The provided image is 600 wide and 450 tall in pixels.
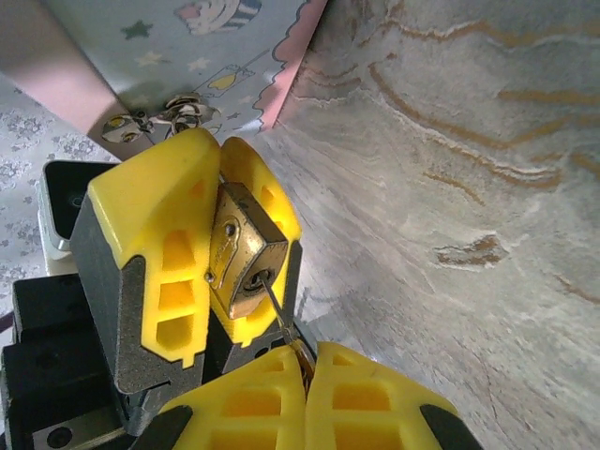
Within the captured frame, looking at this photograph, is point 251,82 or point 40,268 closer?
point 251,82

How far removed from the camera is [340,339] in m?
0.244

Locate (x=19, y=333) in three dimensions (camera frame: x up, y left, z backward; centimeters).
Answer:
(-3.5, 9.2, -11.9)

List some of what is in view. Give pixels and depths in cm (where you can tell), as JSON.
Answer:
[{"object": "key", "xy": [288, 332]}, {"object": "padlock", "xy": [239, 247], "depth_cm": 9.5}]

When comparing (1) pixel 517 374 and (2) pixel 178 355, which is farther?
(2) pixel 178 355

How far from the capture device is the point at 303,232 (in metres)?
0.232

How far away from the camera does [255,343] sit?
0.124 metres

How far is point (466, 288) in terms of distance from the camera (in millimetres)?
86

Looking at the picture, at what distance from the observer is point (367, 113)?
0.326 ft

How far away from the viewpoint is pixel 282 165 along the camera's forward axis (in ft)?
0.712

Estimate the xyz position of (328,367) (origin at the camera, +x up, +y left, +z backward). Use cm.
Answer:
(-3.0, -0.6, -7.7)

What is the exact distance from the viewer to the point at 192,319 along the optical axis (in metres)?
0.105

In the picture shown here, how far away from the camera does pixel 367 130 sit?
0.337ft

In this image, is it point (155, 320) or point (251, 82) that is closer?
point (155, 320)

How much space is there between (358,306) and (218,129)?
104 millimetres

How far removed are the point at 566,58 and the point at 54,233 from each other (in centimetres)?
17.3

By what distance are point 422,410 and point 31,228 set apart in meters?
0.777

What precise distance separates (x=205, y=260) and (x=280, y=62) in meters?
0.073
